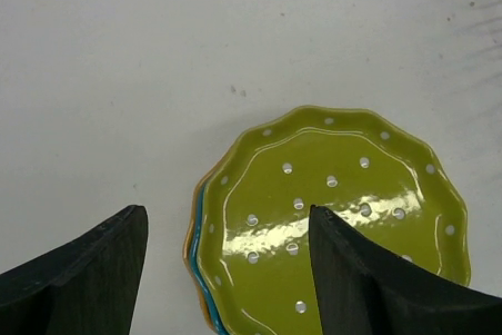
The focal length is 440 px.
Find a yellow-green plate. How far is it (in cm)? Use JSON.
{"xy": [344, 160], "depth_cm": 32.6}
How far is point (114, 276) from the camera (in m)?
0.115
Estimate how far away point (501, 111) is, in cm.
42.3
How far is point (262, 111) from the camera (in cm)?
43.6
